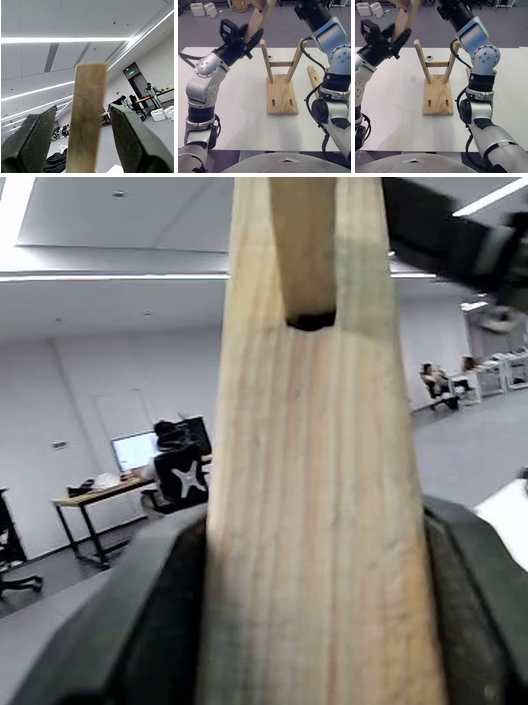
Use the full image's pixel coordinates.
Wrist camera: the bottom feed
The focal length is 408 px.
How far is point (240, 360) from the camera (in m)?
0.092
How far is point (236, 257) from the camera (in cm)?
10.4
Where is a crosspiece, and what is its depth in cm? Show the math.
Location: (299, 215)
Edge pixels: (275, 238), (333, 238)
Span in the image = 333 − 275 = 58 px
Physical span ≈ 1.2 cm
Depth = focal length × physical span ÷ span in the image = 408 × 1.2 ÷ 58 = 8.4 cm
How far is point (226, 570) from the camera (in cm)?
7.4
